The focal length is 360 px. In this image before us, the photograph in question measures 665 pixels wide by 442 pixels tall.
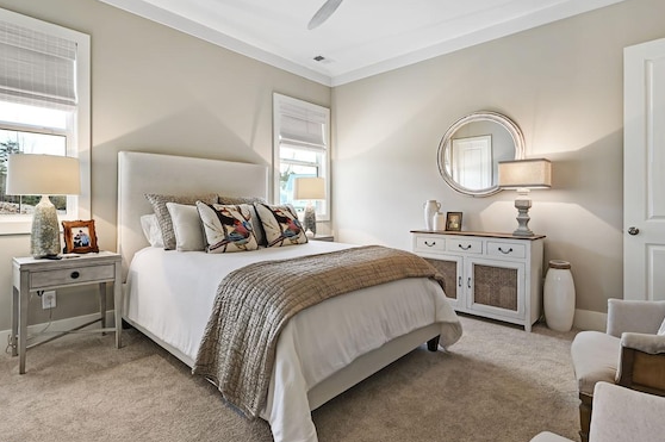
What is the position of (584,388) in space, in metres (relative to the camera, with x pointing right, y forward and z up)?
(0.98, 1.46, -0.66)

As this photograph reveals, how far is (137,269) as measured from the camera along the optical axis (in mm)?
2742

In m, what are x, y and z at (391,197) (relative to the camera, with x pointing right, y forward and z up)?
(0.73, 4.53, 0.30)

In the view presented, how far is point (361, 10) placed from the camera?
11.0 feet

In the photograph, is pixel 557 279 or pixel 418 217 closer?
pixel 557 279

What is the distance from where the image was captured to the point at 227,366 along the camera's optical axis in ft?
5.67

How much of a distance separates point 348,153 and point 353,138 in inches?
8.0

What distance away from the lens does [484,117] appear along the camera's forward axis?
12.3ft

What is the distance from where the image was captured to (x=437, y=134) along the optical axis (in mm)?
4129

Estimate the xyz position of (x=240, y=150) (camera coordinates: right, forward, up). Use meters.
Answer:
(-1.04, 4.03, 0.79)

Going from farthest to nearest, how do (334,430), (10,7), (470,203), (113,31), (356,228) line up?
(356,228) > (470,203) > (113,31) > (10,7) > (334,430)

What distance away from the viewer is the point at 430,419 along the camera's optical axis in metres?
1.84

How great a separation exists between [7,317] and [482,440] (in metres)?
3.15

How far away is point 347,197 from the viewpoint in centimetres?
501

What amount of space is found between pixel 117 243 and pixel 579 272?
13.3 ft

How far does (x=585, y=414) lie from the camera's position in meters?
1.47

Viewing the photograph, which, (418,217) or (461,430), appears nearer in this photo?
(461,430)

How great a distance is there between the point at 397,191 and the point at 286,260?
2.58 meters

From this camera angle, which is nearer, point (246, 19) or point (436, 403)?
point (436, 403)

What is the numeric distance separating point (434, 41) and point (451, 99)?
0.67 metres

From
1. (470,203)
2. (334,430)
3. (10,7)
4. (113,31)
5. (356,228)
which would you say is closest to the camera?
(334,430)

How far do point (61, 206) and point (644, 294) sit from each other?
4.58 meters

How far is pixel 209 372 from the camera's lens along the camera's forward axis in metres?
1.88
